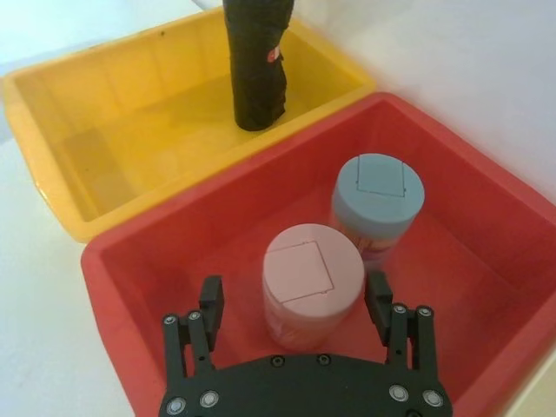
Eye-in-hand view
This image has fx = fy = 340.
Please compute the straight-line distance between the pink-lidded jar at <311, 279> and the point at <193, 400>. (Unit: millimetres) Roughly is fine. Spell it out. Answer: Eighty-three millimetres
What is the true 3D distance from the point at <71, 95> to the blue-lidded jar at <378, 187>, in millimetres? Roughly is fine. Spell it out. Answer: Two hundred seventy millimetres
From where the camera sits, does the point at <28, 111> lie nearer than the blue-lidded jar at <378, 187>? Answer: Nope
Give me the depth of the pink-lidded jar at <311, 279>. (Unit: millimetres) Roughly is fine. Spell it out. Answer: One hundred sixty-nine millimetres
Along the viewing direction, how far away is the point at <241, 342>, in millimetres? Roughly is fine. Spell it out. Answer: Two hundred twenty-four millimetres
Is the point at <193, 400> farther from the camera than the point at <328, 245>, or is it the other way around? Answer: The point at <328, 245>
